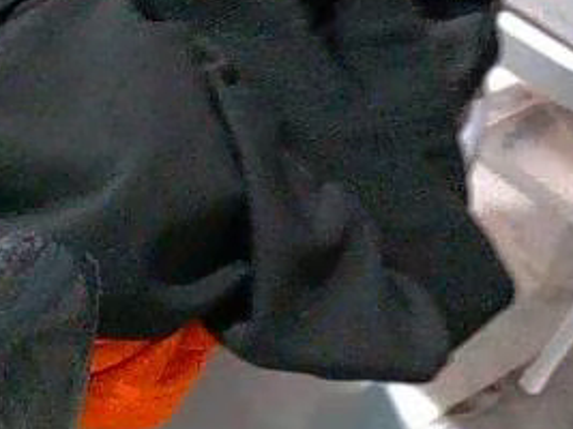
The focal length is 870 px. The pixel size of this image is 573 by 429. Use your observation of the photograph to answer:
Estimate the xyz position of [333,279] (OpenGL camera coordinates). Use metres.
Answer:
(0.016, -0.023, -0.295)

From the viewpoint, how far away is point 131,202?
10.51 inches

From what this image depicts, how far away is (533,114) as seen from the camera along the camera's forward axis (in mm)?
1151

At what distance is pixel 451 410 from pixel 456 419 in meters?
0.01

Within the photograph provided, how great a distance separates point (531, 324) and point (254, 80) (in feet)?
2.39

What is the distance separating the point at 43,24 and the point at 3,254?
0.23 meters

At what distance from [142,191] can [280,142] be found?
63 mm

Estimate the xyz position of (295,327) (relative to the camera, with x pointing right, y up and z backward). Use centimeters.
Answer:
(0.3, -3.7, -28.3)

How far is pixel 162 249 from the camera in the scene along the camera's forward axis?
27.2 cm

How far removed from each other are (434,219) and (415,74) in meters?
0.07

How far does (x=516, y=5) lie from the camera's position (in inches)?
26.89

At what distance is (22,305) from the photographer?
8.1 centimetres

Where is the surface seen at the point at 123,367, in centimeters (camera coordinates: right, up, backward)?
(-5.5, -5.2, -29.1)

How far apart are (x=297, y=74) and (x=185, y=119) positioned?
0.223 ft

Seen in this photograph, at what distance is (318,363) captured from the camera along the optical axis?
28.4 cm

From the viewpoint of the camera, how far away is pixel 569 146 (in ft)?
3.66

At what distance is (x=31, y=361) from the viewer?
80 mm

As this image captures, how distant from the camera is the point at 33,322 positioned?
0.264ft
